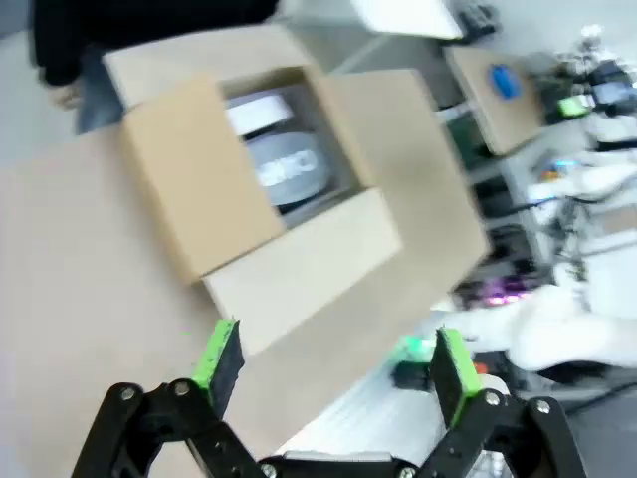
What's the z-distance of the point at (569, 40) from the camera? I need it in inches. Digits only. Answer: 79.8
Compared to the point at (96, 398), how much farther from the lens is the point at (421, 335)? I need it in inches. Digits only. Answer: 21.0
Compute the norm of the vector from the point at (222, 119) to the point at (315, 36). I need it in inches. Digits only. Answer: 69.9
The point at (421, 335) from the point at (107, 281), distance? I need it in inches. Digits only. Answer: 30.7
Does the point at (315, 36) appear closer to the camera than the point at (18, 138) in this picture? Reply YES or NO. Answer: NO
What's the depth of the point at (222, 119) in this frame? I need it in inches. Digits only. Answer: 18.7
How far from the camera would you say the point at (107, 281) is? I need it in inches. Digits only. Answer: 17.9
